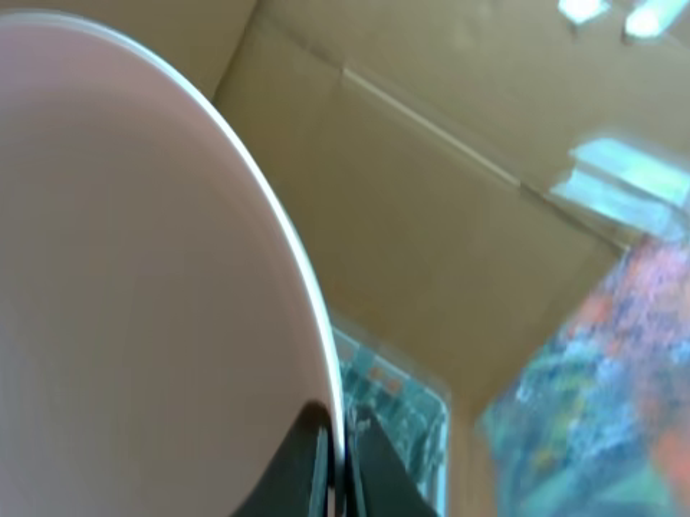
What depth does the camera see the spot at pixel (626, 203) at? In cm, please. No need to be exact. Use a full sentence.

From the viewpoint of this photo, the spot at pixel (626, 203) is 72 centimetres away.

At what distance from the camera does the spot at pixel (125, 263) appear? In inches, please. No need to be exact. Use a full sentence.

The z-distance from the camera to the spot at pixel (125, 263) is 4 inches.

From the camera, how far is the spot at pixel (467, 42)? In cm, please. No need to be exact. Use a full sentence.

Along the camera's viewing axis, the spot at pixel (467, 42) is 71 centimetres out.

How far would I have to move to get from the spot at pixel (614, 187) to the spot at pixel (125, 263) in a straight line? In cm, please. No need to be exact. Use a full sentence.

Going straight from the spot at pixel (614, 187) to the spot at pixel (125, 263) covers 78 centimetres.

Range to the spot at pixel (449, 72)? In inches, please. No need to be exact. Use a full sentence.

The range from the camera to the spot at pixel (449, 72) is 29 inches.

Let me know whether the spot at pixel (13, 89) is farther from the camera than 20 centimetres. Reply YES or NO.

NO

